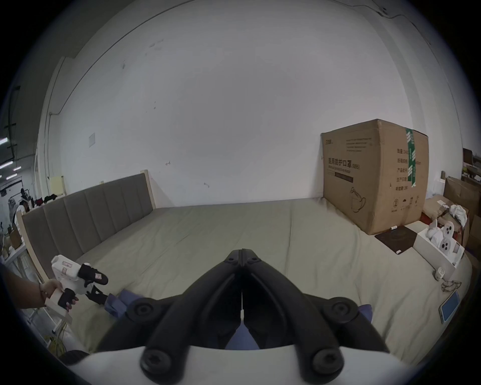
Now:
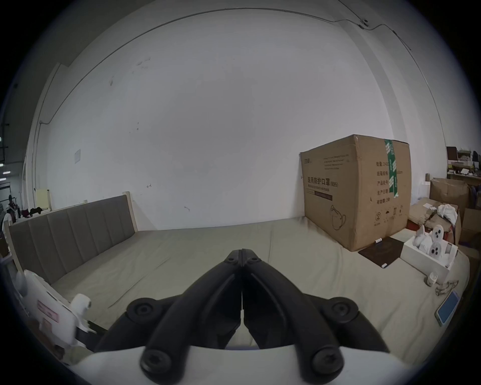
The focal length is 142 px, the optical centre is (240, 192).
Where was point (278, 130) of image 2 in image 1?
[299, 109]
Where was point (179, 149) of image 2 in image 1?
[198, 126]
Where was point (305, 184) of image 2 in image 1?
[325, 164]
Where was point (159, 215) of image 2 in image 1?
[178, 192]
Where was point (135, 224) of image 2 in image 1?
[153, 202]
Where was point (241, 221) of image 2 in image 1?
[260, 199]
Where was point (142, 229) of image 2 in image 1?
[160, 206]
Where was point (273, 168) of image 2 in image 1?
[294, 147]
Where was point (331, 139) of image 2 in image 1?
[352, 123]
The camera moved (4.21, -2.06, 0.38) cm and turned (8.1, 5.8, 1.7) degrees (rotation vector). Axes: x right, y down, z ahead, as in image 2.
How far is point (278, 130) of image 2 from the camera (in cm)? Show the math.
In image 1: (299, 109)
Lens distortion: too large to triangulate
Depth by eye ≈ 100.8 cm
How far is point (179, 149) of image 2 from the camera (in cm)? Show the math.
In image 1: (198, 126)
Lens distortion: too large to triangulate
Depth by eye ≈ 103.2 cm
